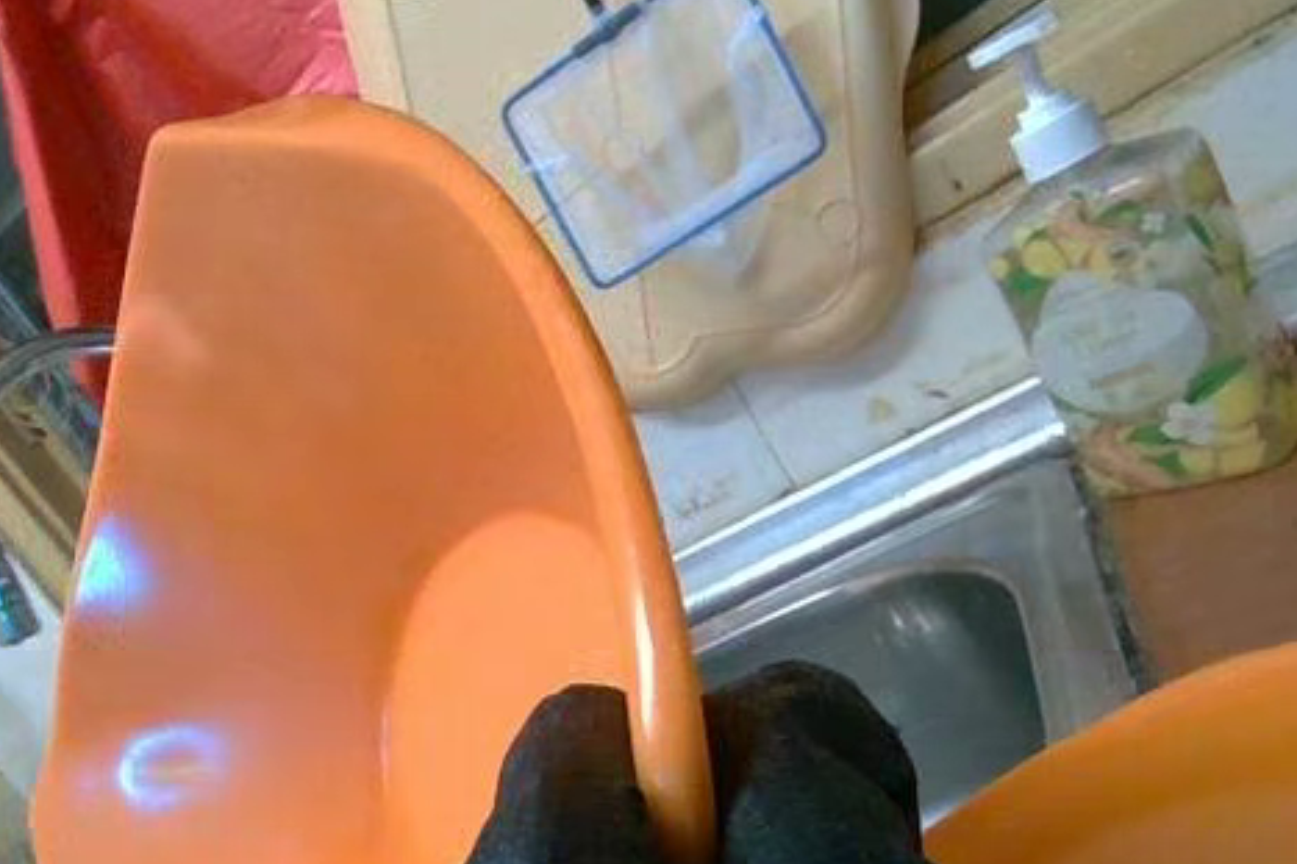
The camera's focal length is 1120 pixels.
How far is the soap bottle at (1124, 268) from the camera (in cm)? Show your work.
Actual size ≈ 17.6 cm
Edges: (1022, 24), (1213, 480)
Size in pixels = sqrt((1213 - 1022)^2 + (480 - 24)^2) = 494 px
Depth = focal length * actual size / size in pixels = 1120 * 17.6 / 494 = 39.9 cm
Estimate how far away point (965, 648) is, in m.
0.486
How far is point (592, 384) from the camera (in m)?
0.085
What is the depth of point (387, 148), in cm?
11.5
